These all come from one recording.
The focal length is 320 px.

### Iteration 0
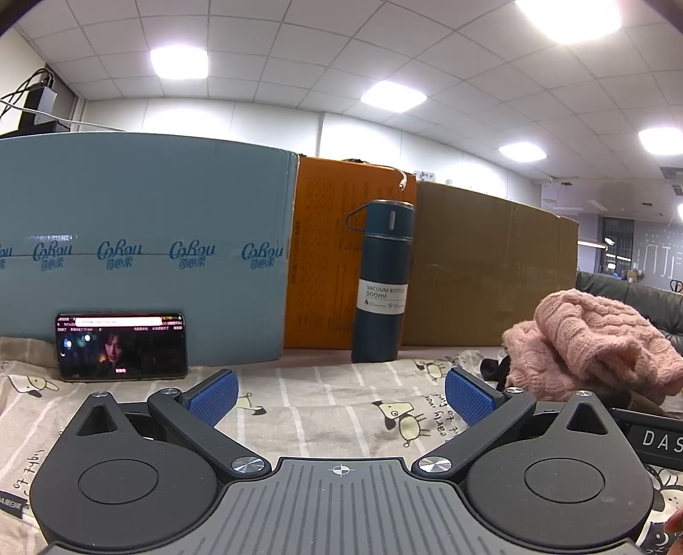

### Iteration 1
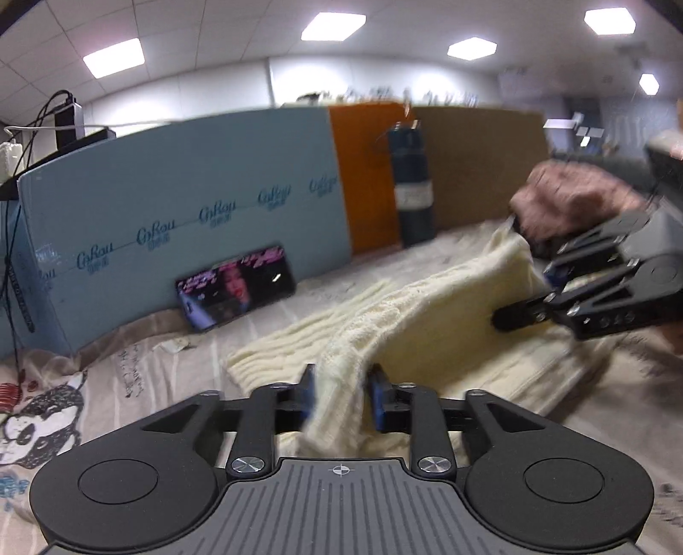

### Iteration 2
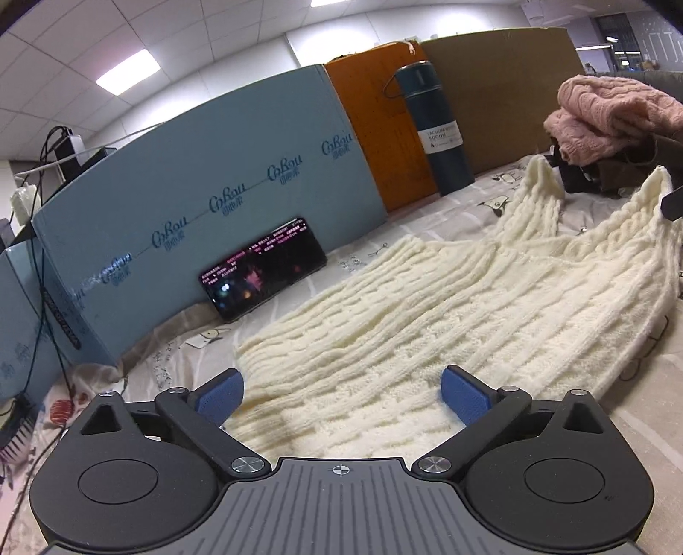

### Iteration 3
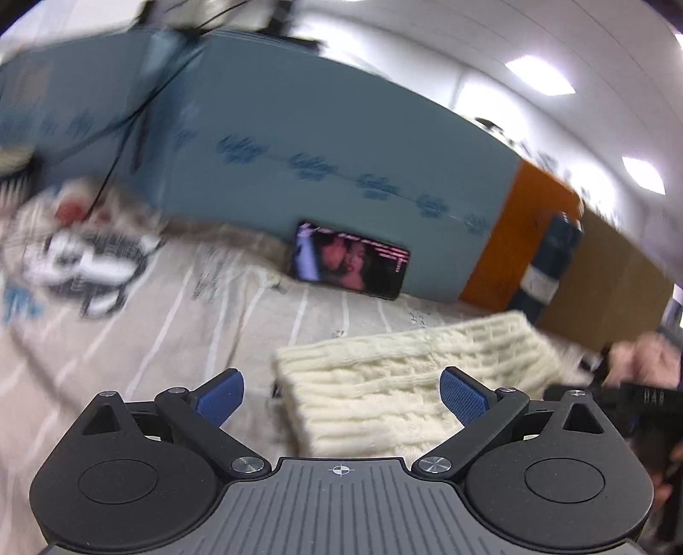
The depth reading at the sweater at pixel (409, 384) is 185 mm.
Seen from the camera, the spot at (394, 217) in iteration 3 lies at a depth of 420 mm.
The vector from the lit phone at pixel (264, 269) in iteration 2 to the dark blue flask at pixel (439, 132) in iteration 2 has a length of 332 mm.
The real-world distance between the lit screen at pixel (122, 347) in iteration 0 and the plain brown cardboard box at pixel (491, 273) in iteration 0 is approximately 581 mm.
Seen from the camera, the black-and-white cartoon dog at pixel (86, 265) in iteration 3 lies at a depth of 244 mm.
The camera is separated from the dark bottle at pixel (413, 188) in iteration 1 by 523 mm.
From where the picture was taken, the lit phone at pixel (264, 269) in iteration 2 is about 410 mm away.
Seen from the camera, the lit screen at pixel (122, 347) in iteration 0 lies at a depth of 288 mm.
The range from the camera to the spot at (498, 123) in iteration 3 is 3300 mm.
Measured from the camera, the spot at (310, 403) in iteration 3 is 158 mm away.
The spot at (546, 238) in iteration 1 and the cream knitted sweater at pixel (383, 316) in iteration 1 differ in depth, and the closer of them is the cream knitted sweater at pixel (383, 316) in iteration 1.
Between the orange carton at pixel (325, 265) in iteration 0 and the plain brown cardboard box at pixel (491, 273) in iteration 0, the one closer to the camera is the orange carton.
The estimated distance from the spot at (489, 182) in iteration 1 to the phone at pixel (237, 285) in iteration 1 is 588 mm.
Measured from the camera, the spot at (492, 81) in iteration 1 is 4438 mm away.
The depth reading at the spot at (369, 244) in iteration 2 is 423 mm.
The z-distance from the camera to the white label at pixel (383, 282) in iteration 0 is 413 mm.
